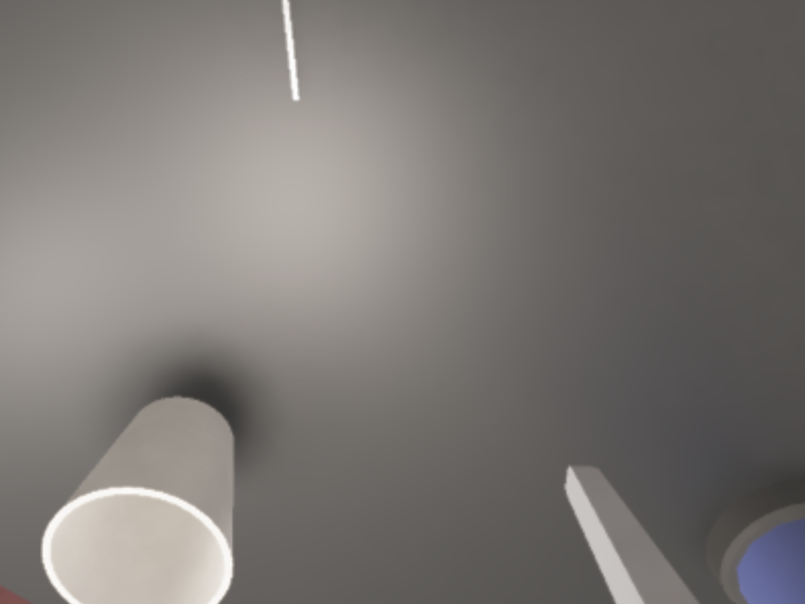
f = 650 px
Relative to the gripper, is the cup on the left? Reply YES or NO.
Answer:
YES
To get my fingers lined up with point (532, 249), which way and how far do I move sideways? Answer in cm.
Answer:
10.8 centimeters right
Could you tell me how far to the left or right point (331, 243) is from the fingers? Answer in cm.
Answer:
0.6 centimeters right
What forward distance along the approach axis separates the fingertips from the cup? Answer in cm.
Answer:
19.5 centimeters
Do you know how far the fingertips are from the driver bit? Answer in cm.
Answer:
23.2 centimeters
Does the TCP fall short of point (331, 243) after 56 centimeters along its heading? Reply YES or NO.
Answer:
NO
In the image seen by the wrist camera, must the arm shift upward or downward to aim at the cup?
Answer:
down
